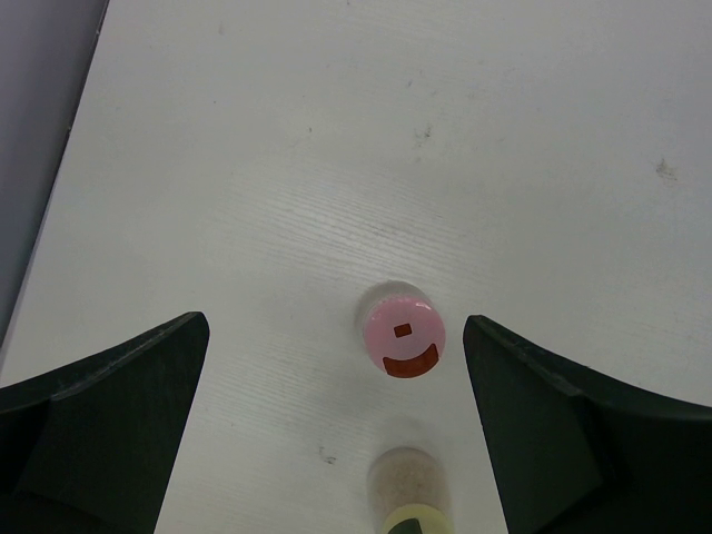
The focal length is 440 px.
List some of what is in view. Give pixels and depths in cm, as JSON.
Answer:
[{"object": "yellow-capped jar", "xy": [411, 502], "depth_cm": 27.4}, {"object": "pink-capped jar", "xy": [403, 332], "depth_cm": 24.3}]

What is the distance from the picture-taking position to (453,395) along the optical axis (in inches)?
13.68

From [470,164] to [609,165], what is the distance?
11.1cm

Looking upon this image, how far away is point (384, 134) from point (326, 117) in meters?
0.049

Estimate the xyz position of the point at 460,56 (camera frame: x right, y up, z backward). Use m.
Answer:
(0.088, 0.177, -0.350)

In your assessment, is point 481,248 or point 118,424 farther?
point 481,248

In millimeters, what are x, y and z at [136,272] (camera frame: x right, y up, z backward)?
(-178, 1, -357)

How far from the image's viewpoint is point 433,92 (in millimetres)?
351

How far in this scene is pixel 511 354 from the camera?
10.7 centimetres

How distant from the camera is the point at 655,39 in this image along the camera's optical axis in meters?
0.345

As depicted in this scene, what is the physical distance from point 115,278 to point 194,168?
112mm

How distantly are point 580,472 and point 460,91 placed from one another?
0.333 metres

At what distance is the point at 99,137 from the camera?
36.0 cm

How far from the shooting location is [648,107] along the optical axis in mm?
345

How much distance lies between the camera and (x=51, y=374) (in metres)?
0.091

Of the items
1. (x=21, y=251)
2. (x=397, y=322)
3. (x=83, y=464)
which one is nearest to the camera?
(x=83, y=464)

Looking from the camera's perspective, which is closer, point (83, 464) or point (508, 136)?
point (83, 464)

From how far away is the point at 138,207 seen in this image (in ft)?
1.174
